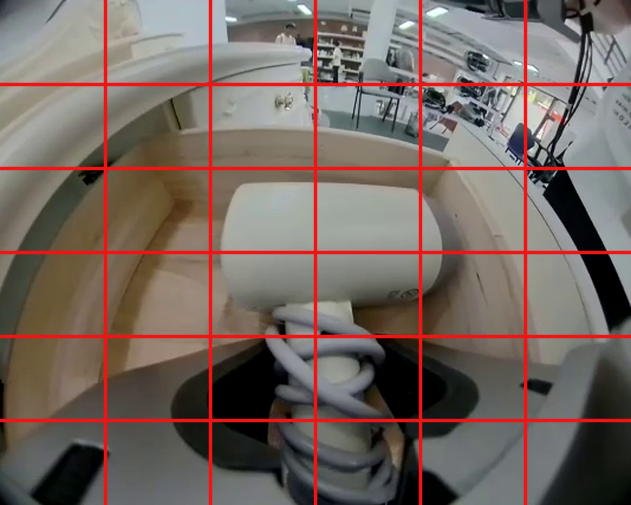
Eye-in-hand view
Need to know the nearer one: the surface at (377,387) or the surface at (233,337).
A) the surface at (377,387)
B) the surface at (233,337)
A) the surface at (377,387)
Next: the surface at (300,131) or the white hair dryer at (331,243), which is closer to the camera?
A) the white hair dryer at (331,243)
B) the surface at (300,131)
A) the white hair dryer at (331,243)
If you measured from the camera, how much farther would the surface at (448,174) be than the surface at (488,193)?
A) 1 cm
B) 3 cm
B) 3 cm
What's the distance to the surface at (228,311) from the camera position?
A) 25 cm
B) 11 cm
B) 11 cm
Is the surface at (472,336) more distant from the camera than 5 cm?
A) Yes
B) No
A) Yes
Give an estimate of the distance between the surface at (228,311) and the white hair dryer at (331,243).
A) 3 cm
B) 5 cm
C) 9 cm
C) 9 cm
